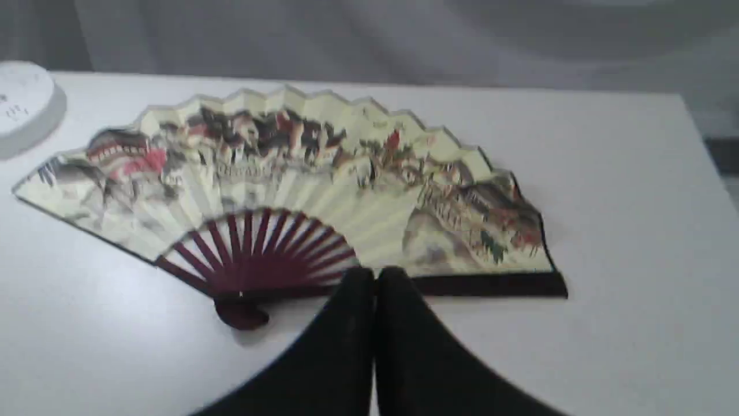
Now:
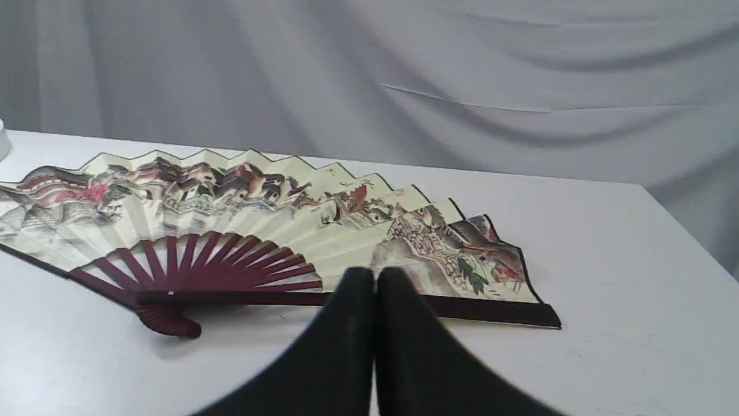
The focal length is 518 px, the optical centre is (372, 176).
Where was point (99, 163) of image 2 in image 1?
[150, 120]
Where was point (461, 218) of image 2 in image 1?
[488, 173]
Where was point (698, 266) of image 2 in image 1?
[712, 214]
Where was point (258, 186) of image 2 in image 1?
[298, 139]
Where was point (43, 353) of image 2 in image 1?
[153, 343]
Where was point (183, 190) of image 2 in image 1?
[231, 149]
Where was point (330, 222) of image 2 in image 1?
[366, 184]
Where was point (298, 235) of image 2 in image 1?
[338, 207]
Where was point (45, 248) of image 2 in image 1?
[129, 233]
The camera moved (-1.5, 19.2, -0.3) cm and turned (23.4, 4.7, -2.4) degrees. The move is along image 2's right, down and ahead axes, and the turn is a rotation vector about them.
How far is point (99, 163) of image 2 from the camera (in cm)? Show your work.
Match in image 1: (150, 120)
Lens distortion: small
With the camera's turn undone = (150, 120) rotated by (-23.4, -4.7, 2.4) degrees = (86, 328)
Shift in y = 328 - 163 = 165 px
Pixels from centre = 328 - 176 = 152 px
Depth = (focal length · move down - pixels from centre · move ahead) / shift = (518 · 19.2 - 152 · (-0.3)) / 165 = (9945.6 - (-45.6)) / 165 = 9991.2 / 165 = 60.6 cm
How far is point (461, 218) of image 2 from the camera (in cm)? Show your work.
Match in image 1: (488, 173)
Lens distortion: small
With the camera's turn undone = (488, 173) rotated by (-23.4, -4.7, 2.4) degrees = (447, 399)
Shift in y = 399 - 218 = 181 px
Pixels from centre = 399 - 176 = 223 px
Depth = (focal length · move down - pixels from centre · move ahead) / shift = (518 · 19.2 - 223 · (-0.3)) / 181 = (9945.6 - (-66.9)) / 181 = 10012.5 / 181 = 55.3 cm
